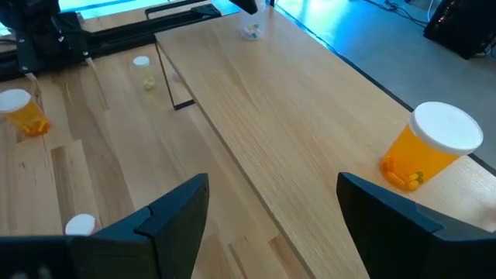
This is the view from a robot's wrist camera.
Report x, y, z in mm for the yellowish bottle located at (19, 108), relative to the camera, with axes x right, y up, z backward.
Answer:
(-342, 48, -366)
